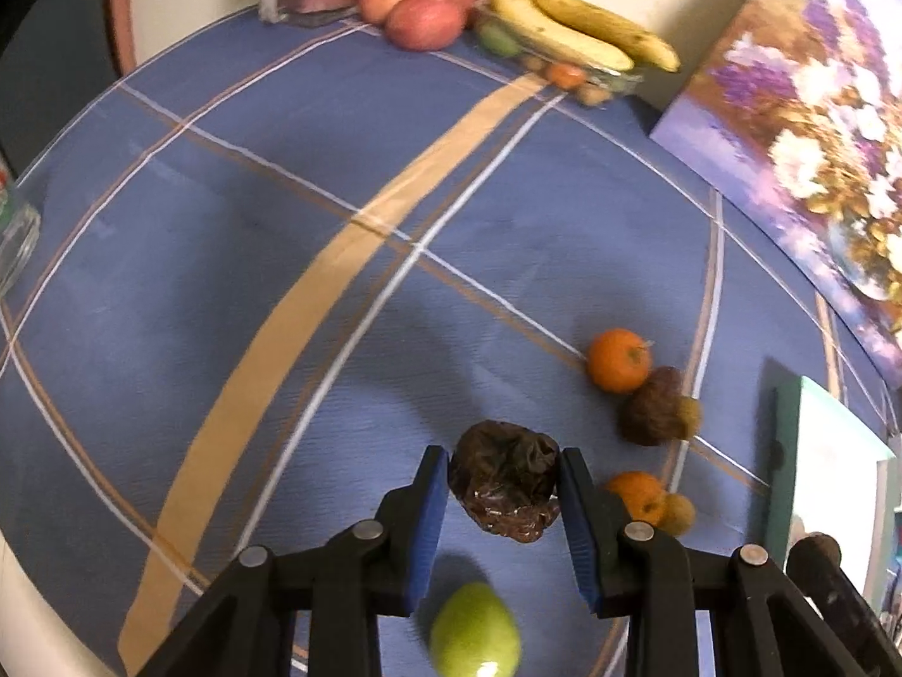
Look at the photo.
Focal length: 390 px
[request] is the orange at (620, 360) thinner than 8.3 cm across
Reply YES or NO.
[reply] YES
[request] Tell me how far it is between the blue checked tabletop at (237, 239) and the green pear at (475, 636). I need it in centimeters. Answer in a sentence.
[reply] The distance from the blue checked tabletop at (237, 239) to the green pear at (475, 636) is 23.4 cm.
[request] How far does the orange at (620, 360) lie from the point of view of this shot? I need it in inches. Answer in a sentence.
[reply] The distance between the lens and the orange at (620, 360) is 7.9 in.
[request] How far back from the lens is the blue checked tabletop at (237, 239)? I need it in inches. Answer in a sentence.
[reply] The blue checked tabletop at (237, 239) appears at a camera distance of 7.1 in.
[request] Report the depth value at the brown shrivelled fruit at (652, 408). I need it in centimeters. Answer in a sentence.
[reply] The brown shrivelled fruit at (652, 408) lies at roughly 19.6 cm from the camera.
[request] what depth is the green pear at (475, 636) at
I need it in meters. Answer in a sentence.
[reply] Looking through the camera, the green pear at (475, 636) is about 0.125 m away.
